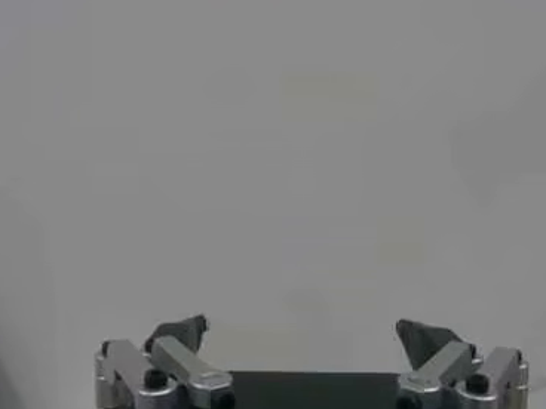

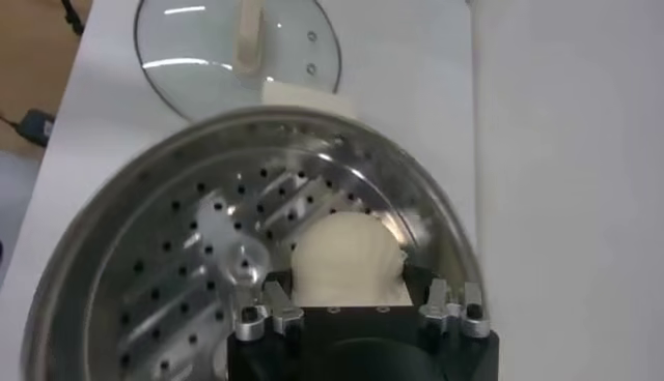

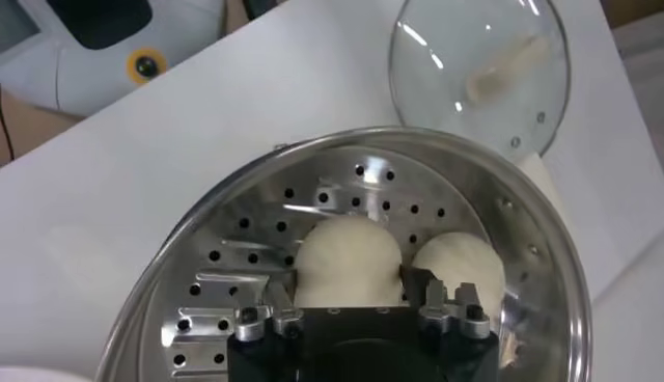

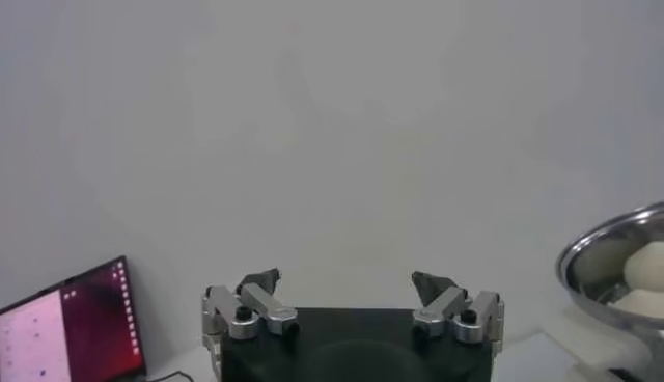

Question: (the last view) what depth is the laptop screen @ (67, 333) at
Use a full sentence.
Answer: Along the camera's viewing axis, the laptop screen @ (67, 333) is 73.1 cm out.

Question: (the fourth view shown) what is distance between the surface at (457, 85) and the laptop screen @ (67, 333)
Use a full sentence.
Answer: The vector from the surface at (457, 85) to the laptop screen @ (67, 333) has a length of 95.2 cm.

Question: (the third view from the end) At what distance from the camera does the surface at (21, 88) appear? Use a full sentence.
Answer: Relative to the camera, the surface at (21, 88) sits at a depth of 102.3 cm.

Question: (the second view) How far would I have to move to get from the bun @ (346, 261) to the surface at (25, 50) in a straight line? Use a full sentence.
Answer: Measured point to point, the bun @ (346, 261) and the surface at (25, 50) are 136.5 cm apart.

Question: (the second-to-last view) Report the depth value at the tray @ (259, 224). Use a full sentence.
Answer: Relative to the camera, the tray @ (259, 224) sits at a depth of 22.8 cm.

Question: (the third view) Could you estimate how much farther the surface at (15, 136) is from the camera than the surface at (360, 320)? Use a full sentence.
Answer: Taking the surface at (360, 320) as the reference, the surface at (15, 136) is farther away by 69.8 cm.

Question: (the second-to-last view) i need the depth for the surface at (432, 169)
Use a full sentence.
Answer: Judging by eye, the surface at (432, 169) is 26.4 cm from the camera.

